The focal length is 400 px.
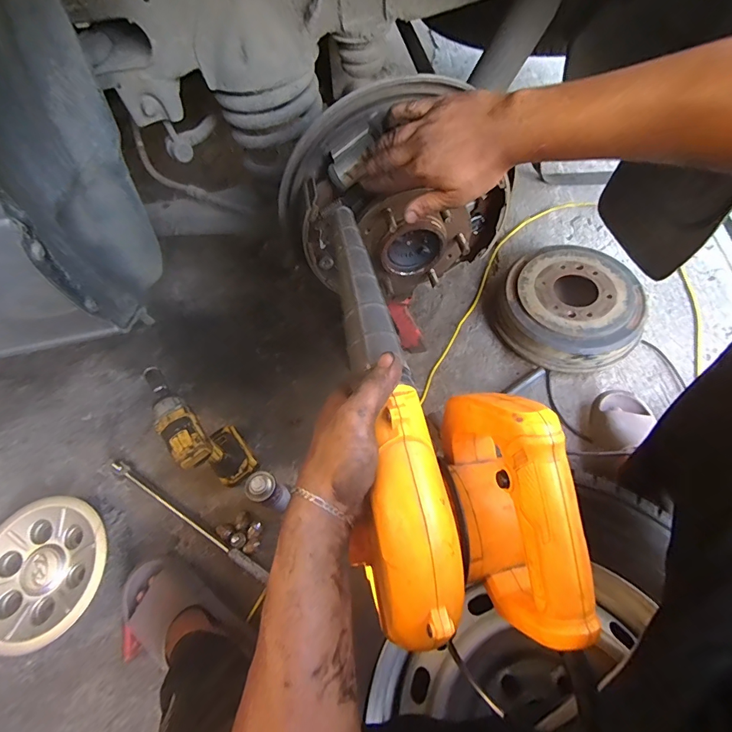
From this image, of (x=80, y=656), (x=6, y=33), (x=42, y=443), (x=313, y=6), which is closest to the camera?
(x=6, y=33)

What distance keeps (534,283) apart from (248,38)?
71.0cm

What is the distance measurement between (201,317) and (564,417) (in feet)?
2.95

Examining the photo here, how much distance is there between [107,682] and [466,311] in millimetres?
1039

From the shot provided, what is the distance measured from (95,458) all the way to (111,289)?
1.618 ft

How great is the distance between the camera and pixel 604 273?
912 millimetres

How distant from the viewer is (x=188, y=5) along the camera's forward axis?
493mm

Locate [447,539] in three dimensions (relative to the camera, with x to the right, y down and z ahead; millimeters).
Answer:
(51, 110, 251)

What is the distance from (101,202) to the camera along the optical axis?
0.59 metres

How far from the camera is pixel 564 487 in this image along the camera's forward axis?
0.759ft

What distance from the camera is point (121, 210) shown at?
0.62 m

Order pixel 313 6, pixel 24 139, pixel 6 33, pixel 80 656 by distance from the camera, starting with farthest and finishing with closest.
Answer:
pixel 80 656, pixel 313 6, pixel 24 139, pixel 6 33

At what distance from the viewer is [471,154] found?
37.1 cm

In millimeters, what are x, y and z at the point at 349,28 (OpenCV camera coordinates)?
(-22, -448, 529)

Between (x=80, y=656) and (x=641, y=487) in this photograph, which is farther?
(x=80, y=656)

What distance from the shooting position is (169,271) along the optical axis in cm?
115.6

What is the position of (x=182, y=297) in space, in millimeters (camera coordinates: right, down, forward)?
(-503, -187, 1093)

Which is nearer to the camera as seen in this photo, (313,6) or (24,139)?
(24,139)

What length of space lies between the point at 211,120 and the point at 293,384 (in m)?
0.54

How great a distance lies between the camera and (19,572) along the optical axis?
74.7 cm

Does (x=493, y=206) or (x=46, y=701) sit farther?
(x=46, y=701)

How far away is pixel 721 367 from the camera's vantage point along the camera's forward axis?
14.94 inches

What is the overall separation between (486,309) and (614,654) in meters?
0.70
